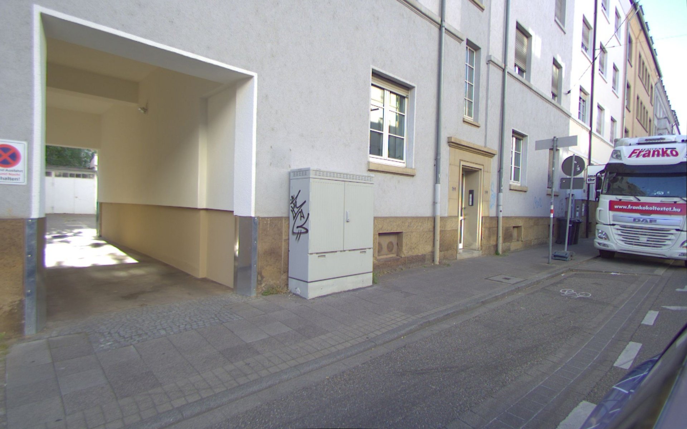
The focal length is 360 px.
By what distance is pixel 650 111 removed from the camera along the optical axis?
32.9m

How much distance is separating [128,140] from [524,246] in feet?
41.7

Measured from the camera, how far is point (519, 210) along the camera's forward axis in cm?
1192

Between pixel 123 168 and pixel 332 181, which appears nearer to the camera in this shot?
pixel 332 181

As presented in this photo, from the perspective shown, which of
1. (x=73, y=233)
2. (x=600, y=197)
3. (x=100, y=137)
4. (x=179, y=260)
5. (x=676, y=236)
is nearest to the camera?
(x=179, y=260)

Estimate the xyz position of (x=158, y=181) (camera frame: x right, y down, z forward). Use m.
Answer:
(-3.98, -0.62, 7.83)

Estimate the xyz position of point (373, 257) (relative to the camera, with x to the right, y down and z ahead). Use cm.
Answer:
(68, 88, 690)

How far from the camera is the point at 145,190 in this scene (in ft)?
27.9

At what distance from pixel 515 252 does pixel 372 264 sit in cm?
624

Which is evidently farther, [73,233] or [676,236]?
[73,233]

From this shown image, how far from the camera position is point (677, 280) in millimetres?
7613

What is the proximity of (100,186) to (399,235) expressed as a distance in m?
10.9

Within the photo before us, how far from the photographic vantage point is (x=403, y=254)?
7552mm

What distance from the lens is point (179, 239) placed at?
23.1ft

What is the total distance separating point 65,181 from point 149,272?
75.9ft

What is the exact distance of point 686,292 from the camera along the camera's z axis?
6.60 meters

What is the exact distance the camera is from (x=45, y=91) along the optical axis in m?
3.61

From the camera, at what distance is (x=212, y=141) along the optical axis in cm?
608

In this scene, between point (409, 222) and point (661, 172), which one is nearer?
point (409, 222)

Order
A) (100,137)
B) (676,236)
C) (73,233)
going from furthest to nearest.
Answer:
(73,233)
(100,137)
(676,236)

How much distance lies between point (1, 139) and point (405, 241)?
6.38 meters

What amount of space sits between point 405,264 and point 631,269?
6.05 m

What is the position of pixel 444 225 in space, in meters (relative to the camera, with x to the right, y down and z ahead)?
(2.56, 0.35, 8.62)
